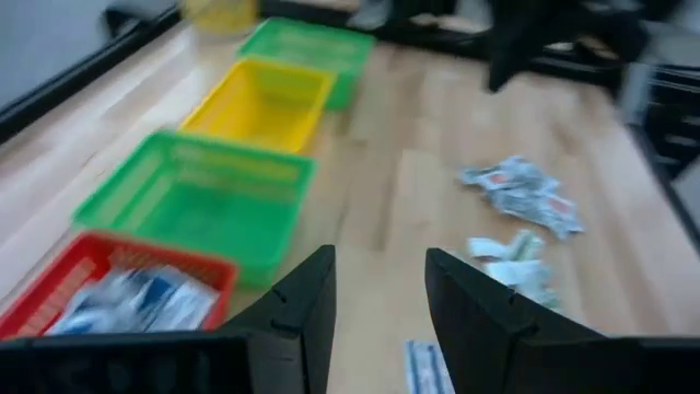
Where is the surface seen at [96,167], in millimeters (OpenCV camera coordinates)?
(-259, -33, 355)

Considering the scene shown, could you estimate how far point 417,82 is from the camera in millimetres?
536

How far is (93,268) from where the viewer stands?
24.4 cm

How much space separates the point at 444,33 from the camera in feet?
2.050

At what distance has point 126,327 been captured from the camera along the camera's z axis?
0.662 feet

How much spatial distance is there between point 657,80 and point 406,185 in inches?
20.74

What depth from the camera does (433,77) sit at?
1.820 feet

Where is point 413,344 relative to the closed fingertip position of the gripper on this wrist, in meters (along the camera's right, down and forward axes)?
(0.036, 0.090, 0.159)

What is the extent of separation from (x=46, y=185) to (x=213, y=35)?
1.106ft

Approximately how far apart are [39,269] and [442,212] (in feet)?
1.157

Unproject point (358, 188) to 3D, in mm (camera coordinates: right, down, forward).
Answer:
(5, -12, 375)

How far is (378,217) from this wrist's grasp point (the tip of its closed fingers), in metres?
0.242

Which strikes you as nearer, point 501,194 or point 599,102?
point 501,194

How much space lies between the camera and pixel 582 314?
0.301 metres

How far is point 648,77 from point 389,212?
1.588 ft

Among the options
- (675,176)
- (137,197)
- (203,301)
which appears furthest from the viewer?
(675,176)

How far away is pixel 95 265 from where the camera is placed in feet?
0.804

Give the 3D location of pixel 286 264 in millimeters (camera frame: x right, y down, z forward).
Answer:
(-57, 55, 304)

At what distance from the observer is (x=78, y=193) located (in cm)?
33.1

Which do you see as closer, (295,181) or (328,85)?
(295,181)

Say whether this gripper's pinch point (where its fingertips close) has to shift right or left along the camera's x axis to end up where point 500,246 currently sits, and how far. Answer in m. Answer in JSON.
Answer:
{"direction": "right", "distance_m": 0.128}

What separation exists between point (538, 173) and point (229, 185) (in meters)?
0.339

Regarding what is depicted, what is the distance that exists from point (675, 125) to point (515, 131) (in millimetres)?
359

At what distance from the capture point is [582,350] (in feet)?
0.146

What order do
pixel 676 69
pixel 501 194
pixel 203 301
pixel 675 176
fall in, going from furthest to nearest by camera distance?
pixel 675 176 > pixel 676 69 > pixel 501 194 > pixel 203 301

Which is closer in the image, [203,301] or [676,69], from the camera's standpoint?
[203,301]

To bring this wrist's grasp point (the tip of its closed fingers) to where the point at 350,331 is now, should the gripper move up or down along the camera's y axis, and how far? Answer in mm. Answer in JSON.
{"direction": "down", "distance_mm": 81}
